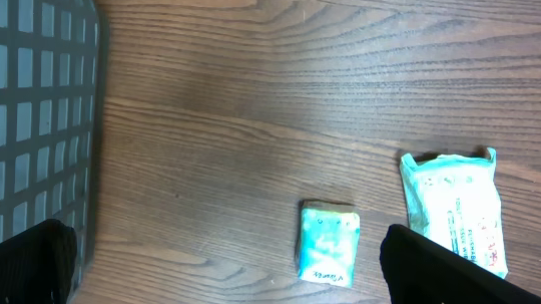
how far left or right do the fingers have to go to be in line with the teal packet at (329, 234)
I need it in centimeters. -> right 9.9
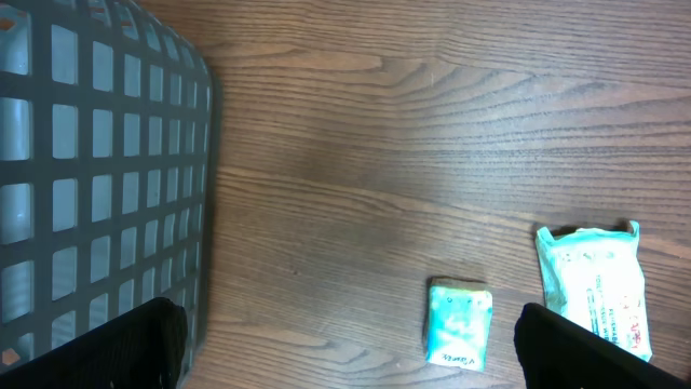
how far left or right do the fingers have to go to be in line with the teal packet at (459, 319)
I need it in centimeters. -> right 9.9
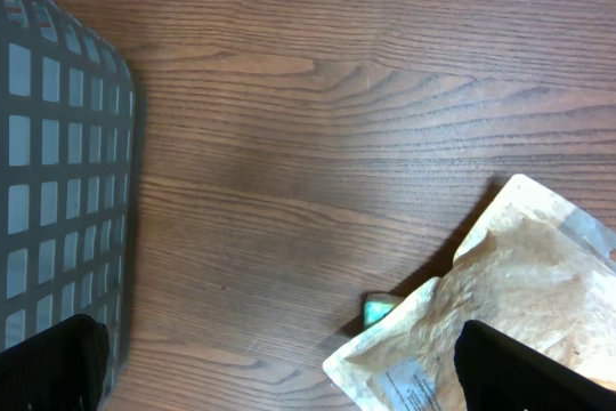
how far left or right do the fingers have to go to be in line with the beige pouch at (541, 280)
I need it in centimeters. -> right 17.0
